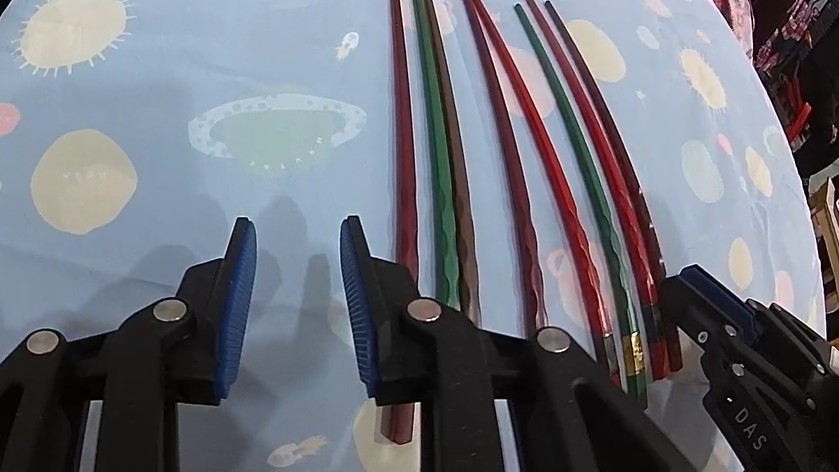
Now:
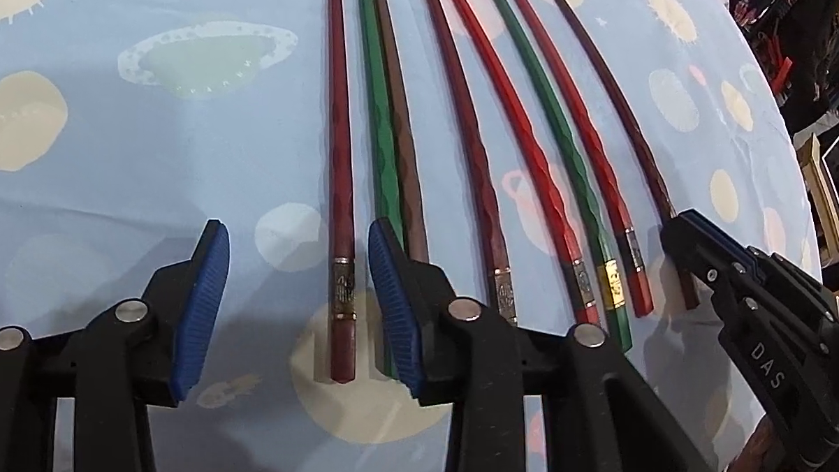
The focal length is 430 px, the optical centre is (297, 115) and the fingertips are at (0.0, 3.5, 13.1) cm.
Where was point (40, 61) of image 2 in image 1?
[104, 120]
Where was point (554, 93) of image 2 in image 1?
[596, 172]
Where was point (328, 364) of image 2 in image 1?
[385, 426]
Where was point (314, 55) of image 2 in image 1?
[383, 135]
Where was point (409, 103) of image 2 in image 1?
[470, 186]
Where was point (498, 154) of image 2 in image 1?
[545, 234]
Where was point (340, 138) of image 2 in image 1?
[407, 220]
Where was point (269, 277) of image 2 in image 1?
[337, 349]
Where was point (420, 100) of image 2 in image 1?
[479, 184]
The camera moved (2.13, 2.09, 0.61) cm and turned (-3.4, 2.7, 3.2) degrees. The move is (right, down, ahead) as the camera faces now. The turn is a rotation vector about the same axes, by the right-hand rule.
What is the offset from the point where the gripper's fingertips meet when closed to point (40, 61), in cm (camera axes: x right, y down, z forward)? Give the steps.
Match in image 1: (104, 120)
Lens distortion: too large to triangulate
Depth ≈ 16.6 cm
Right of the camera ≈ -11.4 cm
Down from the camera ≈ -2.4 cm
Offset = (right, down, depth) − fingertips = (-11.4, -2.4, 16.6) − (0.0, 3.5, 13.1) = (-11.4, -5.9, 3.5) cm
Is that point where the fingertips would close? no
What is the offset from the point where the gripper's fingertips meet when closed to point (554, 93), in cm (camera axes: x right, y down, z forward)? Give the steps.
Match in image 1: (596, 172)
Lens distortion: too large to triangulate
Depth ≈ 17.7 cm
Right of the camera ≈ 12.2 cm
Down from the camera ≈ -1.0 cm
Offset = (right, down, depth) − fingertips = (12.2, -1.0, 17.7) − (0.0, 3.5, 13.1) = (12.2, -4.5, 4.6) cm
Is that point where the fingertips would close? no
